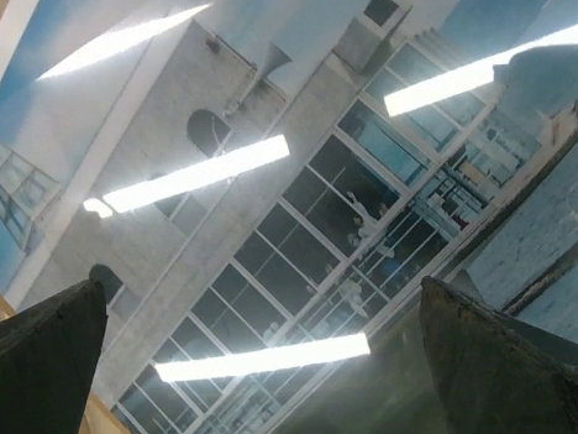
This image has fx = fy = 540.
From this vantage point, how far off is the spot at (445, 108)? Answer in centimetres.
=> 18.9 centimetres
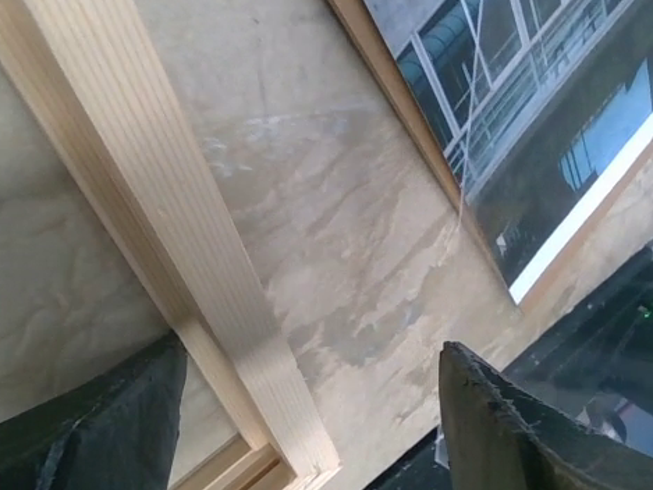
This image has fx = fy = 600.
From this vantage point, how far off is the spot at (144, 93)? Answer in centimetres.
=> 10.9 centimetres
